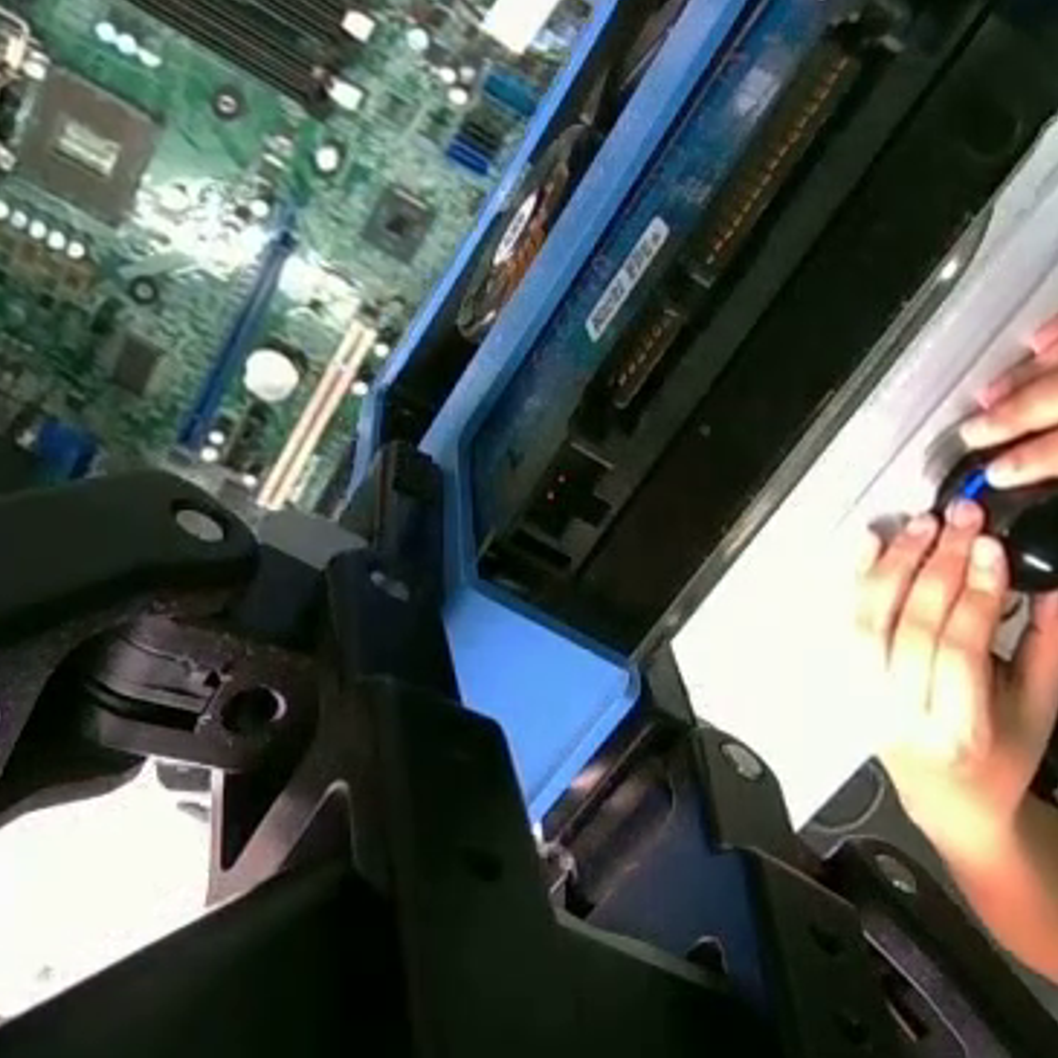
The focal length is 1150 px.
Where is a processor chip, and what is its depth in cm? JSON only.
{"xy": [88, 149], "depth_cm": 40.1}
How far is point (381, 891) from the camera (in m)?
0.081
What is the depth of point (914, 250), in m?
0.119
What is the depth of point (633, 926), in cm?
11.8
